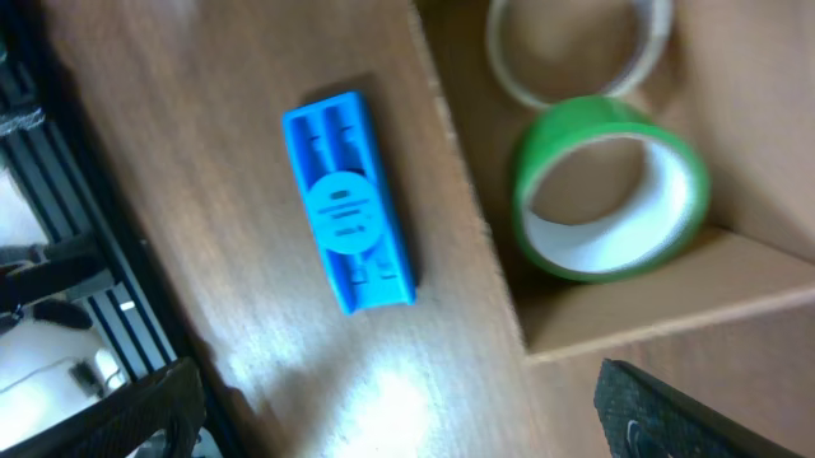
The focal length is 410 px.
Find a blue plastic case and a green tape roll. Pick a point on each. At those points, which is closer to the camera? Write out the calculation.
Blue plastic case: pixel (326, 127), depth ≈ 26.8 cm
Green tape roll: pixel (615, 247), depth ≈ 23.8 cm
Depths: 23.8 < 26.8
Answer: green tape roll
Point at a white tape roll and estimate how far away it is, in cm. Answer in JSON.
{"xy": [655, 29], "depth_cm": 21.7}
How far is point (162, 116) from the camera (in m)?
0.30
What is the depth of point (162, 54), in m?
0.29
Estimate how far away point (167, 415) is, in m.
0.08
